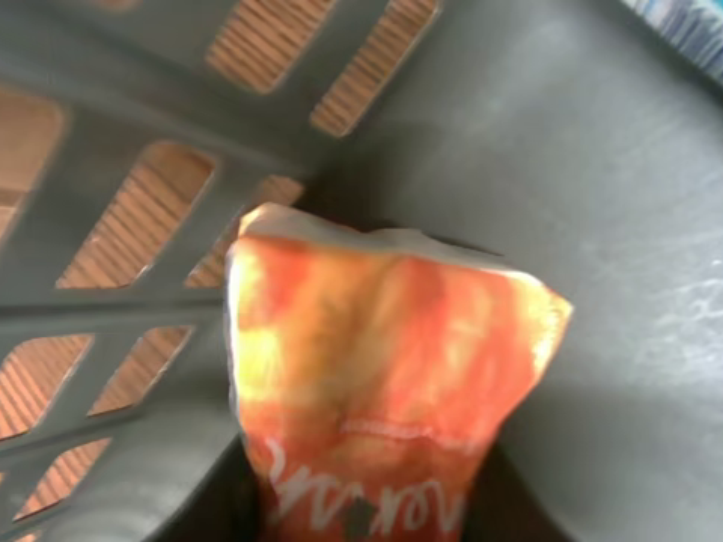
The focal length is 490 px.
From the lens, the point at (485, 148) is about 9 cm away.
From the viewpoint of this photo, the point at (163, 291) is 8 cm away.
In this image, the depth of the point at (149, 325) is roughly 9 cm.
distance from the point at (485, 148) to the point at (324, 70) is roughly 3 cm
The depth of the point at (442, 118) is 9 cm.
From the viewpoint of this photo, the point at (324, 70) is 7 cm away.
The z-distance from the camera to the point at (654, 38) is 7 cm.
